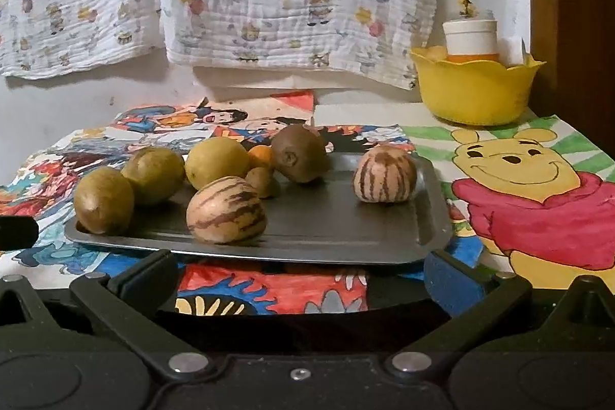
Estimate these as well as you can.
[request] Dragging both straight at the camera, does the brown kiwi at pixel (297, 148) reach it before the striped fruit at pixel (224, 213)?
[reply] no
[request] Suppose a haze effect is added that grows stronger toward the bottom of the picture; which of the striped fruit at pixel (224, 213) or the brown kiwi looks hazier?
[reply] the striped fruit
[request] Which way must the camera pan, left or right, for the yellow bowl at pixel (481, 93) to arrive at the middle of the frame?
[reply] right
